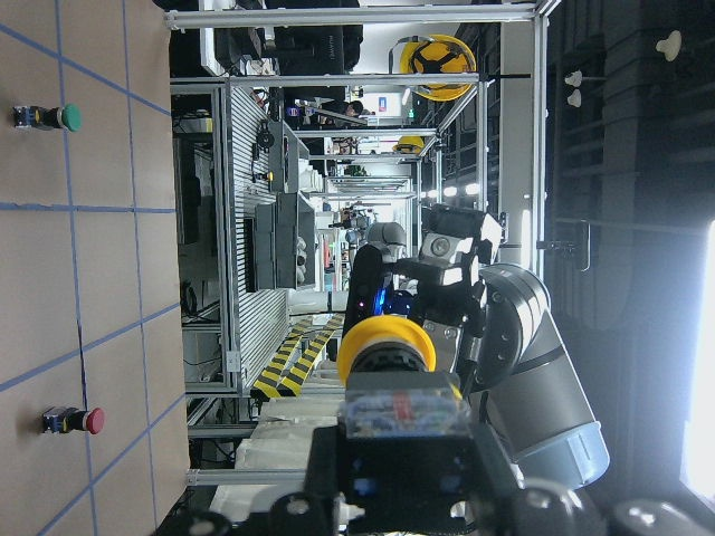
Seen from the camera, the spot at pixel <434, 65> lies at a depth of two hundred eight centimetres.
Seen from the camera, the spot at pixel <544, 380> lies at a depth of forty-two centimetres.
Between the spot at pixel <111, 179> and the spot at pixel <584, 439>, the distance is ninety-five centimetres.
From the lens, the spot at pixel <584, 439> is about forty-two centimetres away.
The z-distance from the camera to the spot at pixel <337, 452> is thirteen centimetres.
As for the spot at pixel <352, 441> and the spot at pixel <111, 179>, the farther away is the spot at pixel <111, 179>.
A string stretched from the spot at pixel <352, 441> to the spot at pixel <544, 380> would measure thirty-three centimetres.
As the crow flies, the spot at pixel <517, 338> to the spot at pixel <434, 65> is one hundred ninety-eight centimetres.
